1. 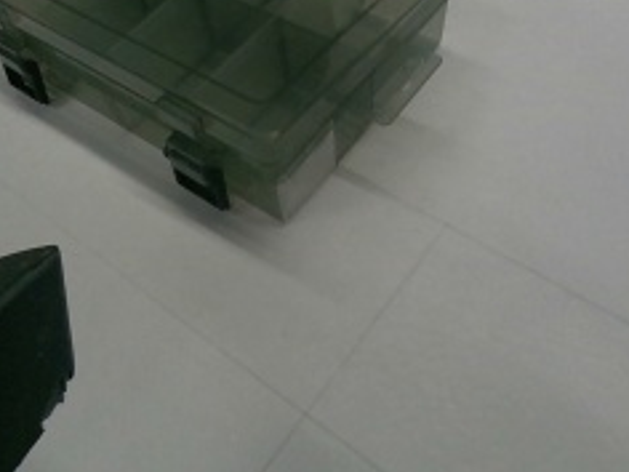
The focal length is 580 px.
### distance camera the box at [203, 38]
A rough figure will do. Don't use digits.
twenty-eight centimetres

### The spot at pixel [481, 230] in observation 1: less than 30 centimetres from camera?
yes

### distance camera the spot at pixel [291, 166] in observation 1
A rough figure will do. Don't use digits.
twenty-one centimetres

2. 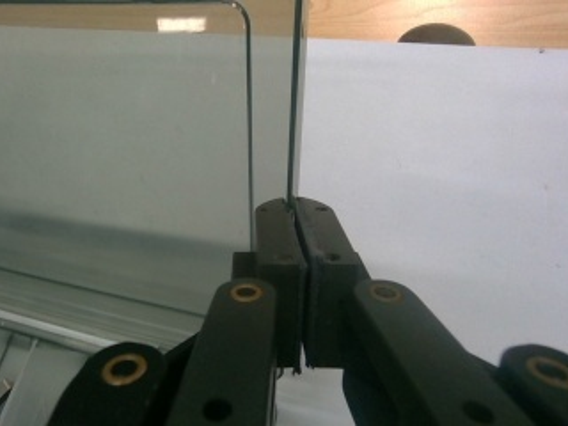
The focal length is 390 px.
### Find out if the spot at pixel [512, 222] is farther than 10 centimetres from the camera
yes

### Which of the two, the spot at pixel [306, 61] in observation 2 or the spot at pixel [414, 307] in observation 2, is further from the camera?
the spot at pixel [306, 61] in observation 2

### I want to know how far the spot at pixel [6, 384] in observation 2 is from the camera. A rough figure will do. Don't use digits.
eighteen centimetres

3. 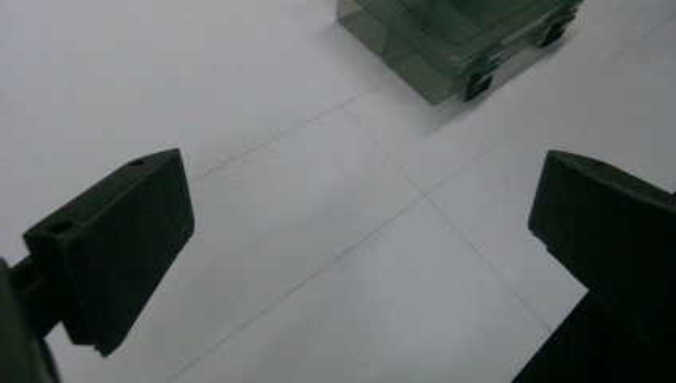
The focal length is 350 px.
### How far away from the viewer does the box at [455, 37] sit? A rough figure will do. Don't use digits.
twenty-four centimetres

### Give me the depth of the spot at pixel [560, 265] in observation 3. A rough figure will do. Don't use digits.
twenty-two centimetres

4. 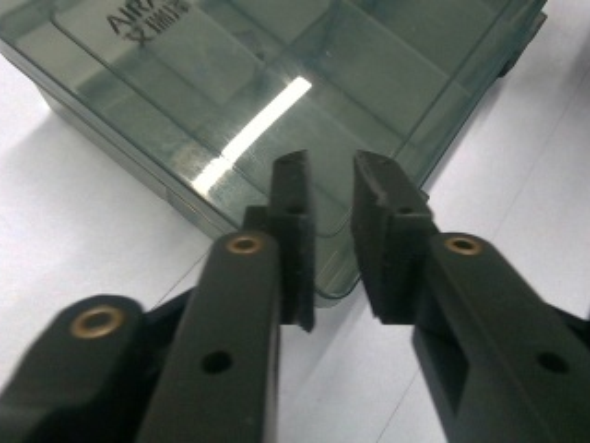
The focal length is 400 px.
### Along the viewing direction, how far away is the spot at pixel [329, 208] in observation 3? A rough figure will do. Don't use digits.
twenty-two centimetres

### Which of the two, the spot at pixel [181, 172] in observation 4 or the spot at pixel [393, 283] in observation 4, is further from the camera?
the spot at pixel [181, 172] in observation 4

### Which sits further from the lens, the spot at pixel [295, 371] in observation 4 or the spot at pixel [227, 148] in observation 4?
the spot at pixel [295, 371] in observation 4

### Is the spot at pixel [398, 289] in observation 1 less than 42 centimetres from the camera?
yes

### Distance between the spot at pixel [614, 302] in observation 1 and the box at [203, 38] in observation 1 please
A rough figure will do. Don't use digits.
twenty-one centimetres

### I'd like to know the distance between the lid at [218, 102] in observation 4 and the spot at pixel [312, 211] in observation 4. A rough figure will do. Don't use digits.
six centimetres

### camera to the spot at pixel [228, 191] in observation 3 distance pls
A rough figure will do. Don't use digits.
twenty-two centimetres

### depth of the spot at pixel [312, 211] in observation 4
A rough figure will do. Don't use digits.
nine centimetres

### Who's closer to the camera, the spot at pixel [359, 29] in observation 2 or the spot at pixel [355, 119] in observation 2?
the spot at pixel [355, 119] in observation 2

